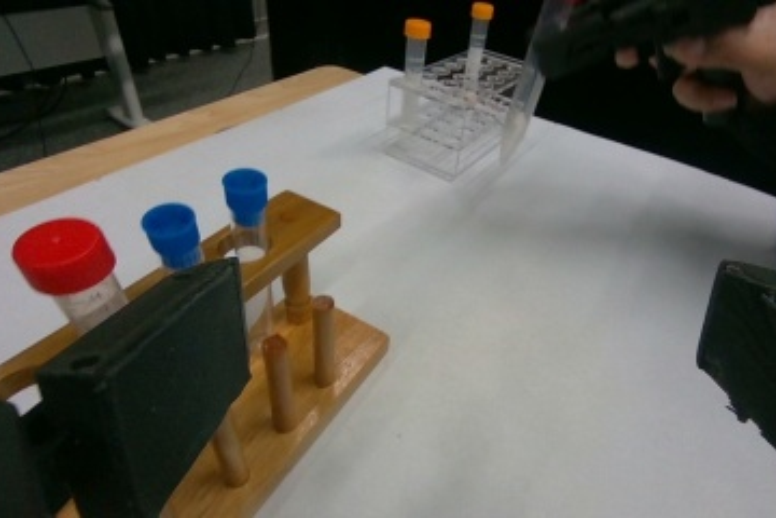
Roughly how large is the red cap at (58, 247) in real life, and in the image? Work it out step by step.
Actual size ≈ 2.1 cm
Opposite edges: (46, 223), (80, 290)
Apparent size = √((80 − 46)² + (290 − 223)²) = 75 px
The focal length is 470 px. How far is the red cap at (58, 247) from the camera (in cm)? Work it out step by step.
Distance = focal length × actual size / apparent size = 470 × 2.1 / 75 = 13.2 cm
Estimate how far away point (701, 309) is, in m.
0.34
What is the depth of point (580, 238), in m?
0.39
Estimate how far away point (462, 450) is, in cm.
23.4
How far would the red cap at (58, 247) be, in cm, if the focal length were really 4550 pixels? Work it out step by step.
Distance = focal length × actual size / apparent size = 4550 × 2.1 / 75 = 127.4 cm
